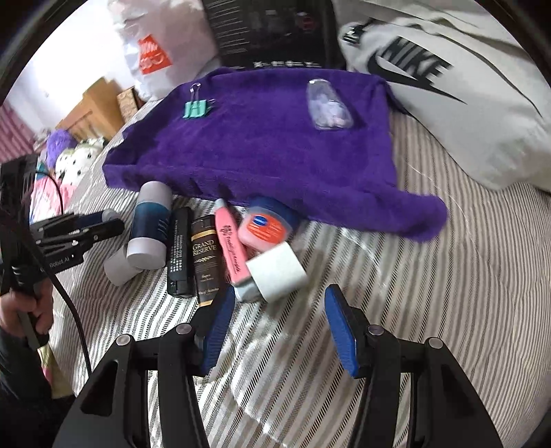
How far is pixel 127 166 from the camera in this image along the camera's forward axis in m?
0.184

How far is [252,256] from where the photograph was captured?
0.146 metres

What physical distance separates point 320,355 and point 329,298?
0.043 m

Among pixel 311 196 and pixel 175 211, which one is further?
pixel 175 211

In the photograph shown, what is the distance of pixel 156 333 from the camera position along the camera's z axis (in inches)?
5.27

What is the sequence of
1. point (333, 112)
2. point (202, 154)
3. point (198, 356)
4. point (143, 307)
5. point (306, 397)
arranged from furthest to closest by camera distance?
1. point (202, 154)
2. point (333, 112)
3. point (143, 307)
4. point (306, 397)
5. point (198, 356)

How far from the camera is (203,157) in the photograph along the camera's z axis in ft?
0.685

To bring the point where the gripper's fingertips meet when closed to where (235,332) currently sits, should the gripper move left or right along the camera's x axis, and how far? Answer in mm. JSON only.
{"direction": "left", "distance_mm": 31}

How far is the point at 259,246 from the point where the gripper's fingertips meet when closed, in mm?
34

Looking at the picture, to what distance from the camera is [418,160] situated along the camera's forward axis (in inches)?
6.67

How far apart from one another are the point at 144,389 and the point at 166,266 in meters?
0.125

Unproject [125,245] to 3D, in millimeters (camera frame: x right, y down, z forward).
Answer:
(-135, 10, 150)

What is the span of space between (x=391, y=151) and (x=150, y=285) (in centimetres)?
22.3

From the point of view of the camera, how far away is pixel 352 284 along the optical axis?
13.3cm

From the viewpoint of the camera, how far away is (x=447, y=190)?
0.150 metres

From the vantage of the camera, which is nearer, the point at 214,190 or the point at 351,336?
the point at 351,336

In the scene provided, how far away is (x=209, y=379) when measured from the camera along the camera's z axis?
0.378ft

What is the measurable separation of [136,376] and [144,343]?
18 mm

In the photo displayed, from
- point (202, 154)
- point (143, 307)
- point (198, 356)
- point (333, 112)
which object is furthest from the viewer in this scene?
point (202, 154)

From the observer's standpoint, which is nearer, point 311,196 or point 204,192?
point 311,196

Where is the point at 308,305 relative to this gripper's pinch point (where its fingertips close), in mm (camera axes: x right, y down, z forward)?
(17, 9, 2)

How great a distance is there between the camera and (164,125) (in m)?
0.266

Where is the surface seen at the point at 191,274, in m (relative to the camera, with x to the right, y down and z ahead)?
(-0.066, 0.030, 0.147)

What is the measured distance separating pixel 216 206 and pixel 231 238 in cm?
3.8

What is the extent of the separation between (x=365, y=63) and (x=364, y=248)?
249 mm

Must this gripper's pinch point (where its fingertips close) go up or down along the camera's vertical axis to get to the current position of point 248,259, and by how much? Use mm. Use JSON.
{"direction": "up", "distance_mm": 19}

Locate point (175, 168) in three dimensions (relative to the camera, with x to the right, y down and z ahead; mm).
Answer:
(-89, -56, 158)
